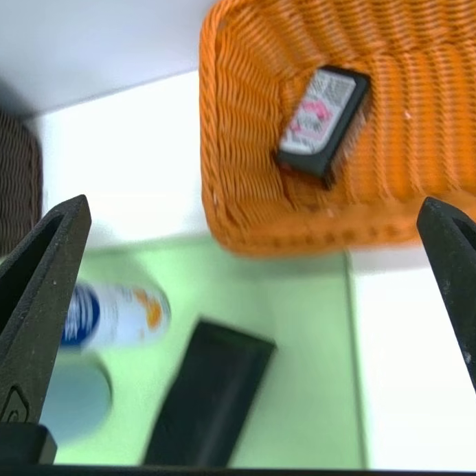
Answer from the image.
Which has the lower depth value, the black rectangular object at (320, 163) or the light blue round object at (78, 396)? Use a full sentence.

For the black rectangular object at (320, 163) versus the light blue round object at (78, 396), closer to the camera is the black rectangular object.

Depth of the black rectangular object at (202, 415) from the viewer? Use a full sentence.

Seen from the camera, the black rectangular object at (202, 415) lies at a depth of 12.9 inches.

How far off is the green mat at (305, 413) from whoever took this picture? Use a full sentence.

In this image, the depth of the green mat at (305, 413) is roughly 13.3 inches.

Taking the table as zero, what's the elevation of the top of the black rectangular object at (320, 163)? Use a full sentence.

Measured up from the table, the highest point of the black rectangular object at (320, 163) is at 2.5 inches.

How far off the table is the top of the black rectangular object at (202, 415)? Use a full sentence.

The top of the black rectangular object at (202, 415) is 1.6 inches above the table.

